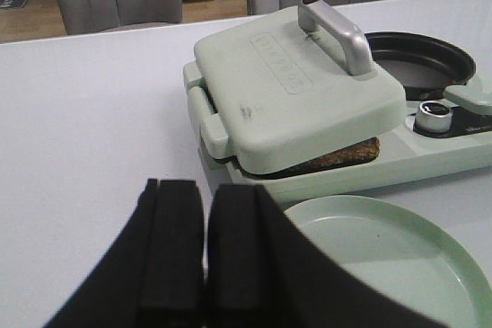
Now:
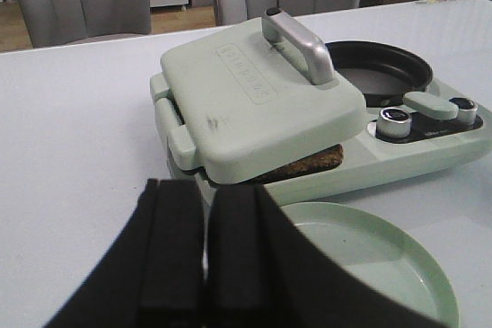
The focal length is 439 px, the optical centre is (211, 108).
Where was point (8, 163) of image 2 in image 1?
[44, 146]
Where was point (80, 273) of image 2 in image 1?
hidden
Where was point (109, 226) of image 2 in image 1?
hidden
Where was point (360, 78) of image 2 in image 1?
[398, 70]
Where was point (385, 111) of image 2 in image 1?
[425, 105]
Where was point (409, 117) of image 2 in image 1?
[450, 111]
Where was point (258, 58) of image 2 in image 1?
[293, 48]
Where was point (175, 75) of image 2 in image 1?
[208, 64]
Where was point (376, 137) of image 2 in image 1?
[414, 131]
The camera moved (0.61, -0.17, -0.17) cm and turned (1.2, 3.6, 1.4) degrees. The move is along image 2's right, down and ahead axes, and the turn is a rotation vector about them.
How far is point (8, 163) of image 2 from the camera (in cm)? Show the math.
Match in image 1: (44, 146)
Lens distortion: small
Without the rotation = (44, 146) rotated by (-1.2, -3.6, -1.4) degrees = (12, 161)
Parallax in x = 12 - 8 = 4 px, too small to triangulate
Depth by eye ≈ 55.3 cm
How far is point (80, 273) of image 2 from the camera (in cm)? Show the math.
Match in image 1: hidden, so can't triangulate
Depth by eye ≈ 40.4 cm
